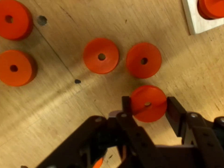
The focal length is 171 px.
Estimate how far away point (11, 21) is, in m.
0.16
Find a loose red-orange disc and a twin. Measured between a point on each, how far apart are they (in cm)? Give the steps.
Loose red-orange disc: pixel (143, 69), depth: about 17.6 cm
Twin: pixel (101, 66), depth: about 17.3 cm
Offset in the image plane: about 4.3 cm
Depth offset = 17.6 - 17.3 = 0.3 cm
Total distance = sqrt(offset in the image plane^2 + depth offset^2) = sqrt(4.3^2 + 0.3^2) = 4.3 cm
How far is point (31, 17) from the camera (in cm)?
16.5
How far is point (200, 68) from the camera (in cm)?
18.9
